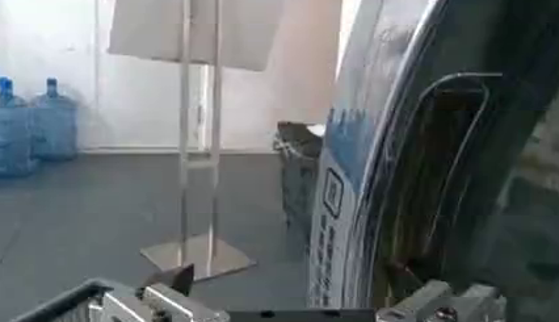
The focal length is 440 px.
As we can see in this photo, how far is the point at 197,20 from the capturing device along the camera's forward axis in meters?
1.381

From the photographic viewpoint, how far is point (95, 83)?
3376 millimetres

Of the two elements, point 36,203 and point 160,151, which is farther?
point 160,151

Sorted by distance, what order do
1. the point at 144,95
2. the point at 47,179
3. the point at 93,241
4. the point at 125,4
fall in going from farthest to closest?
the point at 144,95, the point at 47,179, the point at 93,241, the point at 125,4

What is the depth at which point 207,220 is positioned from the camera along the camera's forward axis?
205.4 cm

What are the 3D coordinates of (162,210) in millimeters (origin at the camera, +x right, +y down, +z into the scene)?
(-582, 247, 2136)

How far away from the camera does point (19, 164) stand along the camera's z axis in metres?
2.643

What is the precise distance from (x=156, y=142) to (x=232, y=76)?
0.831 metres

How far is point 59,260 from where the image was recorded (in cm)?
146.7

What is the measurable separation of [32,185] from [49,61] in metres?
1.323

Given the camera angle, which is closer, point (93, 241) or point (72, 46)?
point (93, 241)

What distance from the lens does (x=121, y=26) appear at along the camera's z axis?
125.9 centimetres

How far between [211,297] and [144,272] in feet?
0.955

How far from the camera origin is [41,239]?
1.637 metres

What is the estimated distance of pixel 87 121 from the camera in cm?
340.7

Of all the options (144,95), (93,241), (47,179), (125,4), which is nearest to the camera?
(125,4)

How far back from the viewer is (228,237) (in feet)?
5.975

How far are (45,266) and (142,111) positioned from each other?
2235mm

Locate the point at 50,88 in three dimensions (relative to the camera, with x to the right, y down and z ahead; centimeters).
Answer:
(-174.3, -54.8, 326.5)

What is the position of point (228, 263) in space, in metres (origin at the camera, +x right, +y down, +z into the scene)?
(-0.181, 0.364, 1.537)

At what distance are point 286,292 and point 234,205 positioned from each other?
3.196 ft

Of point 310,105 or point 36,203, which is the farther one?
point 310,105

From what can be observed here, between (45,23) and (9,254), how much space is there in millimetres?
2337
